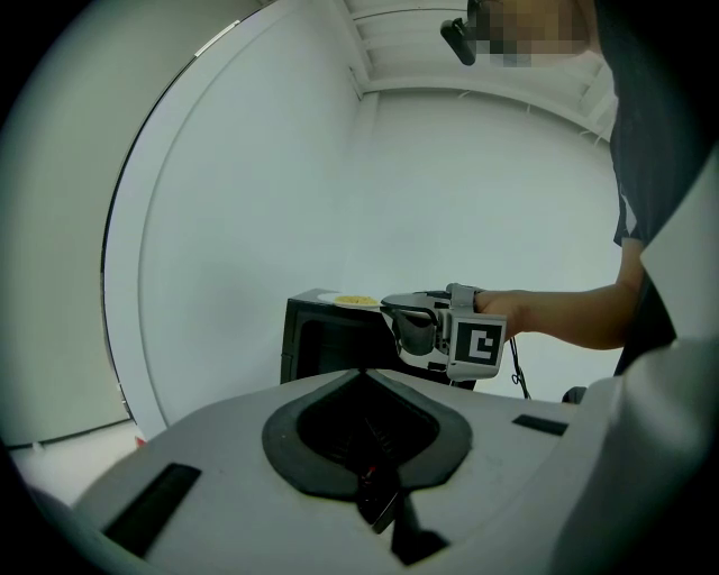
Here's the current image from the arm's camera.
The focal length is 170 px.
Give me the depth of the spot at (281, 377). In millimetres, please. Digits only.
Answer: 298
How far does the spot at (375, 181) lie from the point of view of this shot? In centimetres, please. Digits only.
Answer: 105
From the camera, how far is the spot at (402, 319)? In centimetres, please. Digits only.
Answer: 25
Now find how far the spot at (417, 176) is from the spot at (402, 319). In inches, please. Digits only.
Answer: 44
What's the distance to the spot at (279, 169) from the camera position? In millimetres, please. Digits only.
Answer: 612
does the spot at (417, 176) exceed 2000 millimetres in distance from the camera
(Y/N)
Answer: N
